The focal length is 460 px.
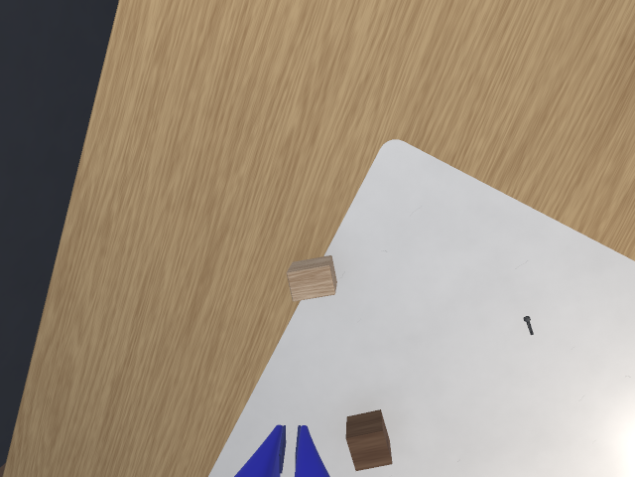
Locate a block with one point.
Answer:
(312,278)

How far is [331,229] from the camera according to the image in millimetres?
412

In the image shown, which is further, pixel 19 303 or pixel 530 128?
pixel 19 303

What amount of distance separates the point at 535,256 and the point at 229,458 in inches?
13.95

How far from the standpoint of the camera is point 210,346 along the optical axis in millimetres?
444

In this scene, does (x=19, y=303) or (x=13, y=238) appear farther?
(x=19, y=303)

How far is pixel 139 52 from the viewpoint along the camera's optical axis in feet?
1.299

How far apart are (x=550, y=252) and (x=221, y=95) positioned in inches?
12.46

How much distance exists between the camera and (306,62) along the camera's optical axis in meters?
0.386

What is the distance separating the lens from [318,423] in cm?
44.8

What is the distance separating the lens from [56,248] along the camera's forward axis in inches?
29.47

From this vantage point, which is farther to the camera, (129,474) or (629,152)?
(129,474)

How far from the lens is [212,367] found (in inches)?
17.65

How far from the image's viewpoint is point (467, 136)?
38.6 centimetres

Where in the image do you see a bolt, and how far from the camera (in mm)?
(527, 321), 405 mm

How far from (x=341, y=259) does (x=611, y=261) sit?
0.233m

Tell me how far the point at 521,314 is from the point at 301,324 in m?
0.200

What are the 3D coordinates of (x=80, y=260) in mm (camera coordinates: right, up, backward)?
(-227, -21, -438)

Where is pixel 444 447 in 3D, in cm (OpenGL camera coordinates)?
(12.3, -20.2, -44.2)
